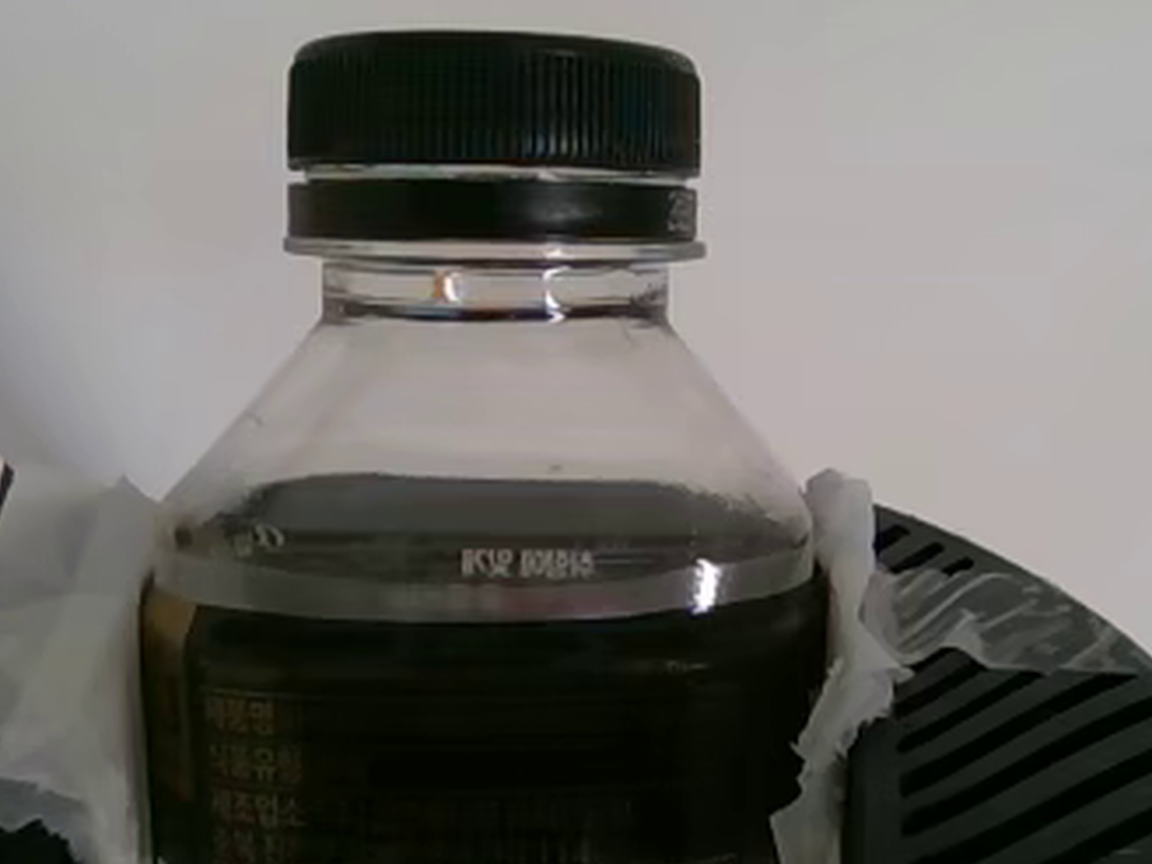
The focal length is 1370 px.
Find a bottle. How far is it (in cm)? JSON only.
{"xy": [488, 624], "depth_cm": 9.5}
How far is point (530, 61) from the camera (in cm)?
10.2
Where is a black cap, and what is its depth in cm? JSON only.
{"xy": [379, 99], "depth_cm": 10.3}
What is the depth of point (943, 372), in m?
0.654
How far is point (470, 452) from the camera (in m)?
0.103
